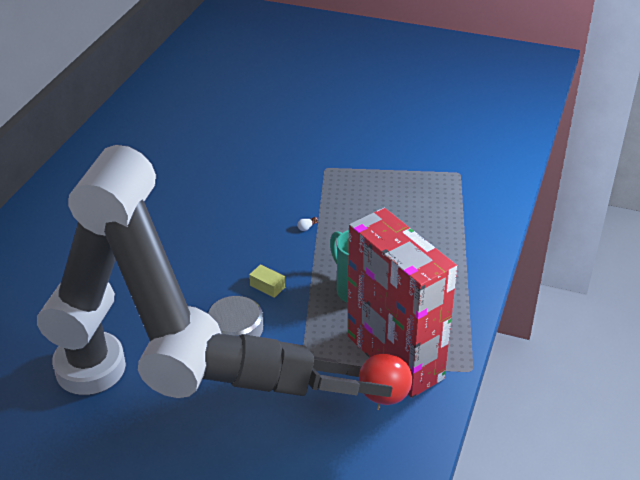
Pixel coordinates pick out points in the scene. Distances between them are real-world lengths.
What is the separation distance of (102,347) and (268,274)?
29.6cm

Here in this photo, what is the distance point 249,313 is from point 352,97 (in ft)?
2.251

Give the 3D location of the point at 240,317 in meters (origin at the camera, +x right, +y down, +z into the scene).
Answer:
(-0.119, 0.116, 1.428)

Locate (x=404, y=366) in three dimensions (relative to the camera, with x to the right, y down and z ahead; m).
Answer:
(0.109, 0.163, 1.229)

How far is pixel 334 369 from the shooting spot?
126.3 centimetres

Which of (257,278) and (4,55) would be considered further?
(4,55)

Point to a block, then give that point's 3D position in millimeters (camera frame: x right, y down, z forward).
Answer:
(267, 281), at (-83, 65, 1504)

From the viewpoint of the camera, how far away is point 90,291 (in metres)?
1.248

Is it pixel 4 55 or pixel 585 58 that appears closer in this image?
pixel 585 58

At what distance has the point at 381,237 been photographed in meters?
1.279

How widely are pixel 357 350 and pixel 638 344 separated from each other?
151.5cm

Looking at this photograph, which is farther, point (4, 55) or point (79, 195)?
point (4, 55)

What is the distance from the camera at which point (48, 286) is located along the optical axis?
1536 millimetres

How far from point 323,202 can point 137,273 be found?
0.617m

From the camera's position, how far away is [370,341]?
4.550ft

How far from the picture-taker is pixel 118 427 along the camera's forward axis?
1317mm

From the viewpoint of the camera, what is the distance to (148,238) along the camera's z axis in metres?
1.137

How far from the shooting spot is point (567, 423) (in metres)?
2.468
